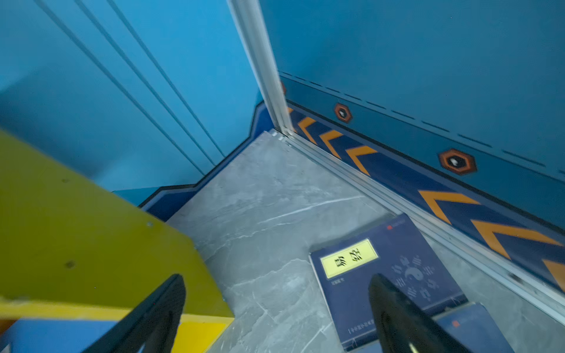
Swinging the camera right or left would put the navy book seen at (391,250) farther from the centre of view. Which is it?
A: right B: left
B
Which side edge, right or left, would the navy book leave the frame through if it took the shortest horizontal path out?
A: right B: left
A
